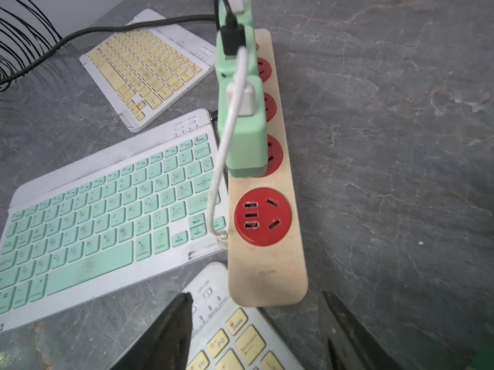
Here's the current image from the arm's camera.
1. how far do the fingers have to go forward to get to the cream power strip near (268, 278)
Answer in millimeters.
Around 19 mm.
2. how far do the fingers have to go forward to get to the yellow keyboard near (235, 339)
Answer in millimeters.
Around 14 mm.
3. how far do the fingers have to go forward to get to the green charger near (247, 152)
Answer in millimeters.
Around 53 mm.
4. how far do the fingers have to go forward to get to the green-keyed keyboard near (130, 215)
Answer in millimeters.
Around 95 mm.
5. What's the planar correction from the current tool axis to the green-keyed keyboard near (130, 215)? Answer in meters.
0.116 m to the left, then 0.021 m down.
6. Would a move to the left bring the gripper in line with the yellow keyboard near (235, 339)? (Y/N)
Y.
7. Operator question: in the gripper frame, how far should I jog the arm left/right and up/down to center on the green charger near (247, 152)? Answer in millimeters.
5 mm to the left, then 49 mm up.
